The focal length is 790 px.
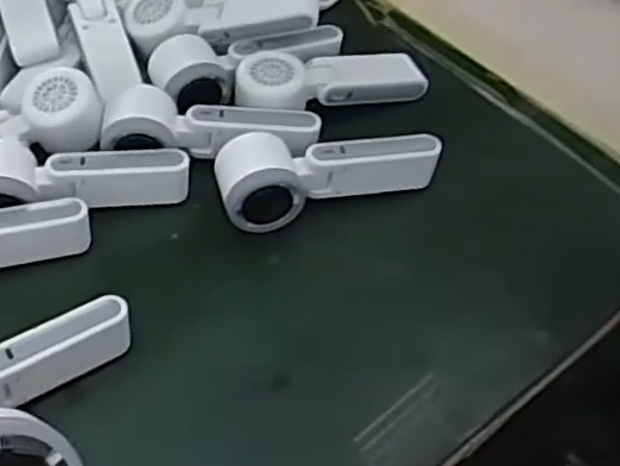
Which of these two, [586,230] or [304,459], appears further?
[586,230]

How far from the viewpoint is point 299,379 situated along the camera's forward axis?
19.89 inches

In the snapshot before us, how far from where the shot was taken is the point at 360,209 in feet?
1.973

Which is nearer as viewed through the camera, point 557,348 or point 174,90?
point 557,348

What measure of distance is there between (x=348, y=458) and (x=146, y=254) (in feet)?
0.673

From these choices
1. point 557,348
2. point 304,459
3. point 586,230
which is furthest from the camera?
point 586,230

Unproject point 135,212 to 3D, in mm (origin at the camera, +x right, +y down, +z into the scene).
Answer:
(-133, -16, 597)

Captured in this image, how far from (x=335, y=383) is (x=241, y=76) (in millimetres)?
262

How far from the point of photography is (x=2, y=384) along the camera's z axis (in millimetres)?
462

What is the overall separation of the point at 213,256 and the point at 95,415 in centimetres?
14.4

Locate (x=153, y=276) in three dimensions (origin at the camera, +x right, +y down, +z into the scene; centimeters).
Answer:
(-11.2, 3.1, 55.9)

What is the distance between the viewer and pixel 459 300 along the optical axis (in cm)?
56.9

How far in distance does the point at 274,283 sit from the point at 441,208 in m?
0.142

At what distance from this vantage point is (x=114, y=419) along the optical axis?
484 millimetres

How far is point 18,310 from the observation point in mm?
537

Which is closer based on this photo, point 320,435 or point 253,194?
point 320,435

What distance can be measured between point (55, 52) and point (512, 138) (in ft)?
1.269

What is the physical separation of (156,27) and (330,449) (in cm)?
37.0

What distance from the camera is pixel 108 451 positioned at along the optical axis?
1.557 feet

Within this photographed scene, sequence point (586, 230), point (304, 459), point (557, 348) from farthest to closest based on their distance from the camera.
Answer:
point (586, 230) > point (557, 348) > point (304, 459)

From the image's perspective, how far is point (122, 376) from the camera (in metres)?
0.502

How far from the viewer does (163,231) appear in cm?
58.7

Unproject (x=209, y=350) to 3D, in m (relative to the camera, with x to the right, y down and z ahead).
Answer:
(-0.066, 0.076, 0.514)
